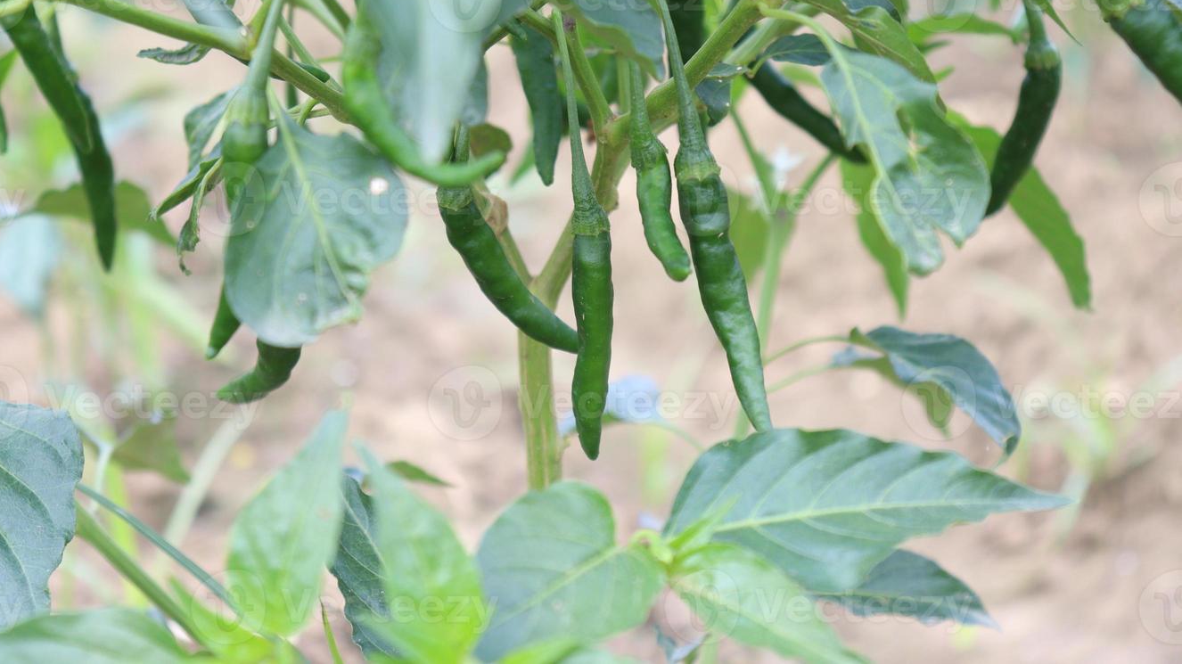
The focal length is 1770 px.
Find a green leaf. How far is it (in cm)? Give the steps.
Position in the image: (835, 499)
Edge pixels: (674, 504), (1062, 499)
Size in pixels = √((1062 − 674)² + (504 − 499)²) = 388 px
Actual size ≈ 8.5 cm
Depth = focal length × actual size ÷ size in pixels = 1770 × 8.5 ÷ 388 = 38.8 cm
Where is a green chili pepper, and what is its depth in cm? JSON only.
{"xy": [713, 239], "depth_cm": 41.5}
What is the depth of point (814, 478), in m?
0.390
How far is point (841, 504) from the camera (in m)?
0.386
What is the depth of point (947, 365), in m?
0.518
